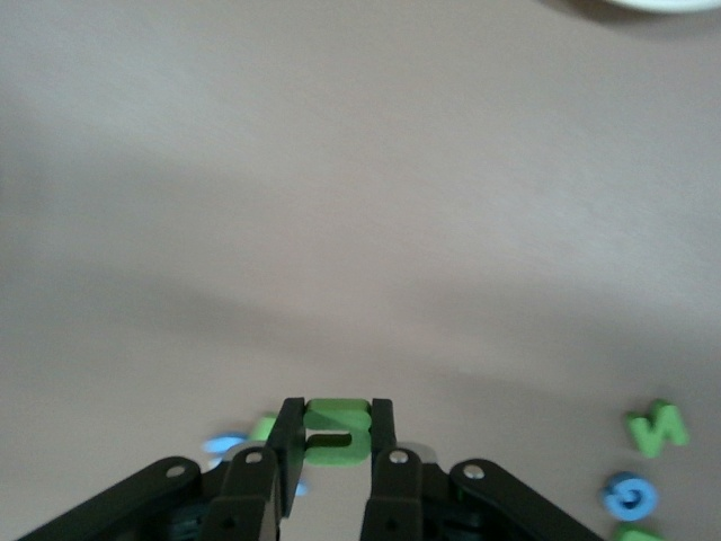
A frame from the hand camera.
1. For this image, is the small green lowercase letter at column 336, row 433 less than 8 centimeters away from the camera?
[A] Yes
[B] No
B
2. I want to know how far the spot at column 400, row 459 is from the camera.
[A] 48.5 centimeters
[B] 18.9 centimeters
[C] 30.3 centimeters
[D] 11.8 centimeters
D
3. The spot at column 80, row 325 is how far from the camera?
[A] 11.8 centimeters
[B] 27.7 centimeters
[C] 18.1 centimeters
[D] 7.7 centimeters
B
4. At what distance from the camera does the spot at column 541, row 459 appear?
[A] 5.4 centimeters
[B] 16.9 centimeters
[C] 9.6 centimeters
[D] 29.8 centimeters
D
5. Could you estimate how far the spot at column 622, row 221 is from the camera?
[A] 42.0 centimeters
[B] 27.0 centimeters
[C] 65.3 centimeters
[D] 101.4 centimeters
B
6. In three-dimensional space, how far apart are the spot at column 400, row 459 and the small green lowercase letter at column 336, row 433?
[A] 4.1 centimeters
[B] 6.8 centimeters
A
